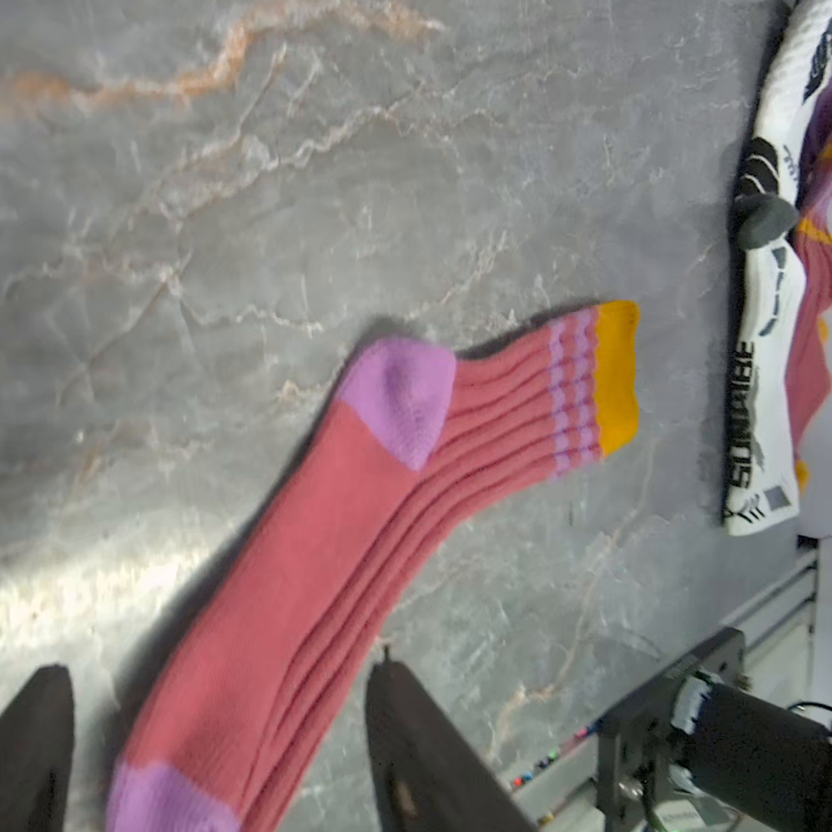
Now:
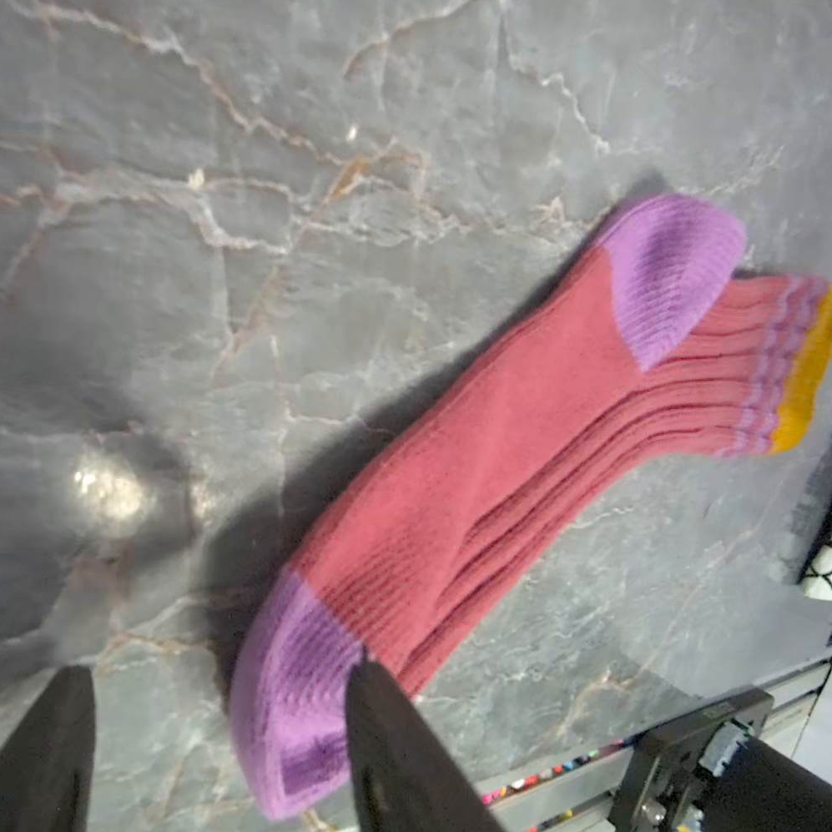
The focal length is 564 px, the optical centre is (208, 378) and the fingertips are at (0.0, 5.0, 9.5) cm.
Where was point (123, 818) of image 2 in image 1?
out of view
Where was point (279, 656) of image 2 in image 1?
[138, 823]
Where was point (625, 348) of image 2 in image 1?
[394, 459]
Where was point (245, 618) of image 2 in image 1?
[102, 803]
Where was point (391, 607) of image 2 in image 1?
[224, 752]
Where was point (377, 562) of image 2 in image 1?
[206, 719]
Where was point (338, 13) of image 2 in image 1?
[38, 374]
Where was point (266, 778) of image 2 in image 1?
out of view
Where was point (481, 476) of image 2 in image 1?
[286, 613]
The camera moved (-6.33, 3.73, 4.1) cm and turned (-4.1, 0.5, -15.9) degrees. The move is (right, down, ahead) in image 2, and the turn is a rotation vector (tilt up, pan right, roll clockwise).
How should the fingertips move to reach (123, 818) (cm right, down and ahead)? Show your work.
In image 1: out of view, so can't triangulate
Depth ≈ 12.2 cm
Right of the camera ≈ -1.9 cm
Down from the camera ≈ 8.9 cm
Offset = (right, down, depth) - fingertips = (-1.9, 8.9, 12.2) - (0.0, 5.0, 9.5) = (-1.9, 3.9, 2.7) cm
Between the fingers? no
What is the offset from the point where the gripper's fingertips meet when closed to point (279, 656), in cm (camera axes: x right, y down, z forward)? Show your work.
In image 1: (138, 823)
Lens distortion: small
Corrected for the turn = (138, 823) rotated by (4.1, -0.5, 15.9) degrees = (28, 728)
Shift in x = 28 - 279 = -251 px
Pixels from centre = 28 - 208 = -180 px
Depth = (focal length * move right - pixels from centre * move ahead) / shift = (564 * (-6.33) - (-180) * 4.1) / (-251) = (-3570.12 - (-738)) / (-251) = -2832.12 / (-251) = 11.3 cm
Right of the camera ≈ 1.4 cm
Down from the camera ≈ 5.2 cm
Offset = (right, down, depth) - fingertips = (1.4, 5.2, 11.3) - (0.0, 5.0, 9.5) = (1.4, 0.2, 1.8) cm
Between the fingers? no
